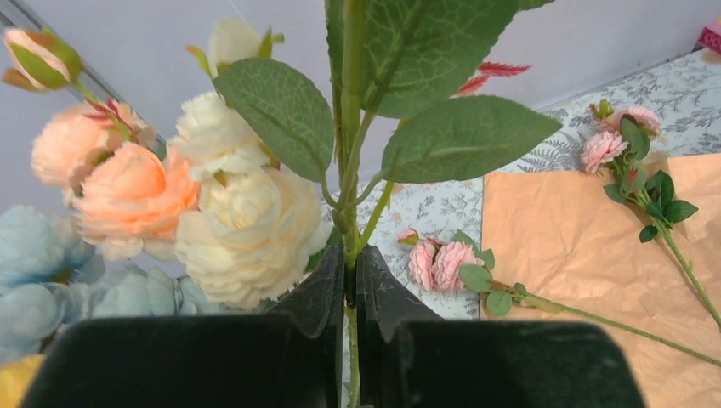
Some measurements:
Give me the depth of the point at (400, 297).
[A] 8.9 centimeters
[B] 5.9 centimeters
[A]
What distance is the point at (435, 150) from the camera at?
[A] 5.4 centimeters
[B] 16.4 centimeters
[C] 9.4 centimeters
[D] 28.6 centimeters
[C]
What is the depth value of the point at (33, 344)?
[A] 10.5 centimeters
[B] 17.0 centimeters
[B]
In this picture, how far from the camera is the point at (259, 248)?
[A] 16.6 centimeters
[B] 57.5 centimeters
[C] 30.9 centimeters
[A]
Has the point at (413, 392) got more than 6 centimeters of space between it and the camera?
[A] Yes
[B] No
[B]
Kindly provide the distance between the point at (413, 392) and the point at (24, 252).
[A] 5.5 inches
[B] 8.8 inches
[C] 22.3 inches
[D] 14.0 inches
[B]
